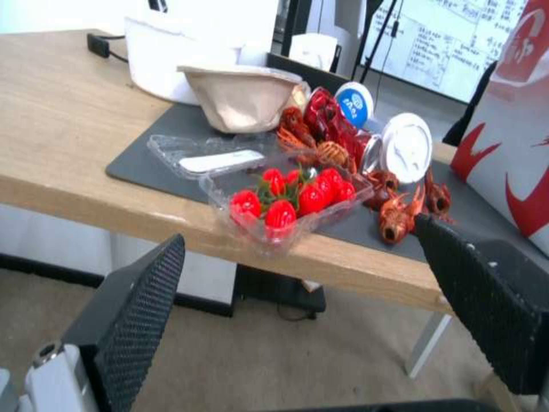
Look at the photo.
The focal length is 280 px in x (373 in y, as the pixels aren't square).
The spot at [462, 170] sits 594 mm from the camera.
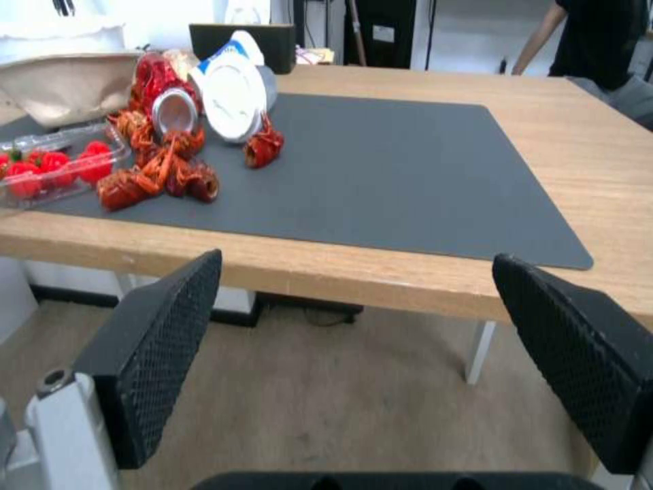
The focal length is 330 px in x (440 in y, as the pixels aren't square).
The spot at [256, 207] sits 350 mm from the camera.
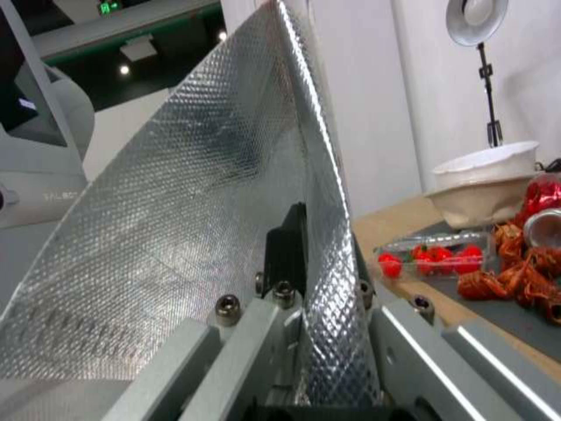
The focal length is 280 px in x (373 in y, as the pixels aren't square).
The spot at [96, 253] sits 158 mm from the camera.
